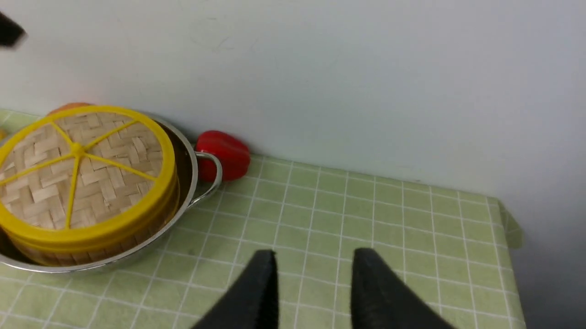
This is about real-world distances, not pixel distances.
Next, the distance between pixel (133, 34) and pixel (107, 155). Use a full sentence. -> A straight line from pixel (133, 34) to pixel (107, 155) would be 170 millimetres long.
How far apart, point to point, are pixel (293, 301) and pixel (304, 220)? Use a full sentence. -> From pixel (293, 301) to pixel (304, 220) it is 133 millimetres.
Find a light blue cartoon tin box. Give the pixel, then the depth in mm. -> This photo doesn't show any light blue cartoon tin box.
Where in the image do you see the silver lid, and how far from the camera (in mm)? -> I can't see the silver lid here.
